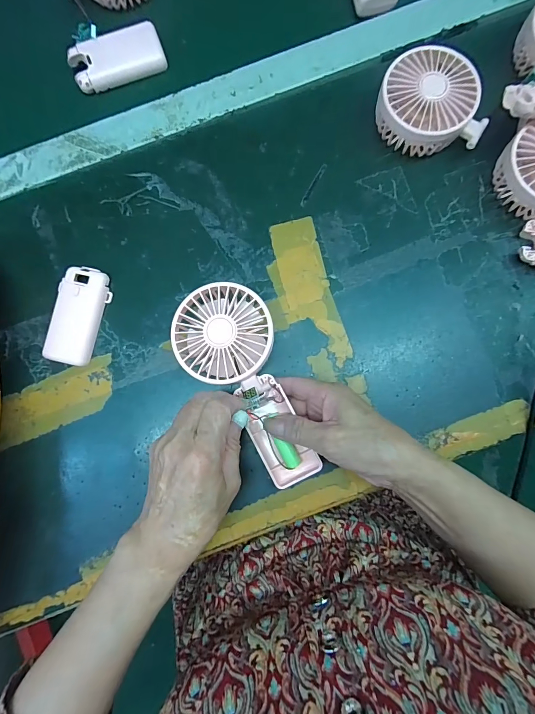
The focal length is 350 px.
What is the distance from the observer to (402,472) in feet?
0.815

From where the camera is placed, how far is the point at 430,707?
17.5cm

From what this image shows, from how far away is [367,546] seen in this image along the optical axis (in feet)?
1.042

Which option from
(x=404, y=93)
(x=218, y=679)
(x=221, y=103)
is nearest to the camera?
(x=218, y=679)

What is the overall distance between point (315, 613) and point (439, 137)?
0.402 metres

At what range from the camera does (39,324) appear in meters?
0.347

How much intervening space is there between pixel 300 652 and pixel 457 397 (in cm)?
24.1

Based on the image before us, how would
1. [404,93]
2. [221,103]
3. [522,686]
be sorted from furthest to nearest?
[221,103]
[404,93]
[522,686]

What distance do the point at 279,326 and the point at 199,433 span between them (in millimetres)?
141

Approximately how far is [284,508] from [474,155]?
0.392 m

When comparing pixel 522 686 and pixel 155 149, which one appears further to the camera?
pixel 155 149

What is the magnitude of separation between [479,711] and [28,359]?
1.364 feet

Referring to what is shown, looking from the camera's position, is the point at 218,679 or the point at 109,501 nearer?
the point at 218,679

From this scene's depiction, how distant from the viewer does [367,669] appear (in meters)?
0.200

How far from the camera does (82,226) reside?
358 millimetres

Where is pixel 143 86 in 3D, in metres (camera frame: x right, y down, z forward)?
(-0.135, -0.295, 0.387)

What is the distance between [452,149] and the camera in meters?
0.352

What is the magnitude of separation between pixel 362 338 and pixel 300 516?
174mm

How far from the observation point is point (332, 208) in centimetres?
35.5

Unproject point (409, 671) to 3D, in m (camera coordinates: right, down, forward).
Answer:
(0.078, 0.173, 0.195)

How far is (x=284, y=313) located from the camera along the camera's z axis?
34.4 centimetres

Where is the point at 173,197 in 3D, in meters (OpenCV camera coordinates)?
(-0.095, -0.162, 0.360)

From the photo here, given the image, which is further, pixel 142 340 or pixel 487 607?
pixel 142 340
